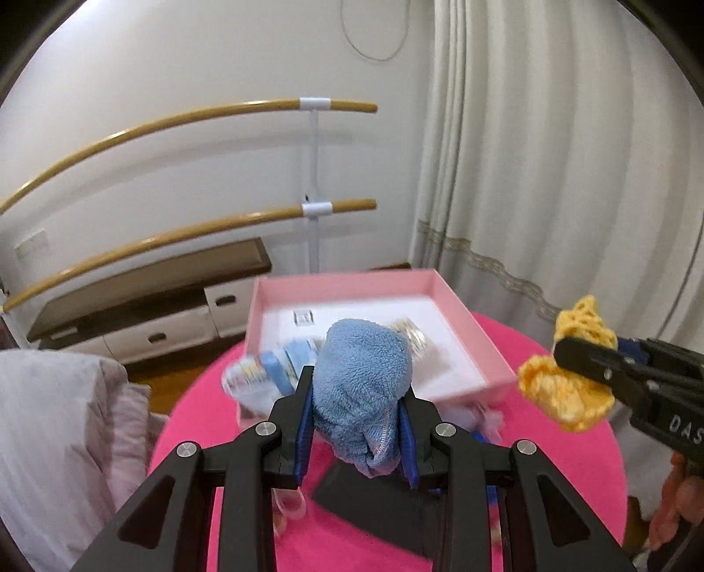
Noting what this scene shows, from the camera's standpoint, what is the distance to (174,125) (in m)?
0.695

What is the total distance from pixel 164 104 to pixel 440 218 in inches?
58.74

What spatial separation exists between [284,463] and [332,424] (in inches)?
1.20

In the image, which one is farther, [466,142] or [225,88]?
[466,142]

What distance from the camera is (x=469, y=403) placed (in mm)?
260

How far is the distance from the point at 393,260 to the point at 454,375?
1.604 meters

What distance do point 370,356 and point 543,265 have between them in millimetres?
1169

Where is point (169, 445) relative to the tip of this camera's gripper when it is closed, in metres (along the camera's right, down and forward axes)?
(-0.214, 0.129, 0.110)

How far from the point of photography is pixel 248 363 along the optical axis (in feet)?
0.781

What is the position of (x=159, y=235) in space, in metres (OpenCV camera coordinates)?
(-0.749, -0.271, 0.859)

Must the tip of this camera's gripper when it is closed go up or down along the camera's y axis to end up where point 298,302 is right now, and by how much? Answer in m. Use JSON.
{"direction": "up", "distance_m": 0.040}

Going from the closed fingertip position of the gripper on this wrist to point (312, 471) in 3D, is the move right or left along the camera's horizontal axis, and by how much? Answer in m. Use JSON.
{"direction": "left", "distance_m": 0.040}

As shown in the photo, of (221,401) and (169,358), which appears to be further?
(169,358)

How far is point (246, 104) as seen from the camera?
2.553 feet

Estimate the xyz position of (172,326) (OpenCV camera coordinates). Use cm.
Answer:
(-83.8, 9.9, 109.2)

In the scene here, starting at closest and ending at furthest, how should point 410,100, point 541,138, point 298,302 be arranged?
point 298,302, point 541,138, point 410,100

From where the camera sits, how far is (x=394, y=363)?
9.9 cm

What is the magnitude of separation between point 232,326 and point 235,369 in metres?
1.134

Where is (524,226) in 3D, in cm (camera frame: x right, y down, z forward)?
(71.1, -32.7, 95.3)

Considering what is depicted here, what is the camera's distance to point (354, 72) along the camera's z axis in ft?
3.373

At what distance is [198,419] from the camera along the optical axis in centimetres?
27.6

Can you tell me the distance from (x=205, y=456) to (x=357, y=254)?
1.706 meters

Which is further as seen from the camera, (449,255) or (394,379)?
(449,255)

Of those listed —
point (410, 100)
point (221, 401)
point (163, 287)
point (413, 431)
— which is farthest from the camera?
point (410, 100)

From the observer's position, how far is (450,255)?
145.1cm

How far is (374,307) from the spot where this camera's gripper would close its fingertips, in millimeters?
346

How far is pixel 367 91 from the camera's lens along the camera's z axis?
1119 mm
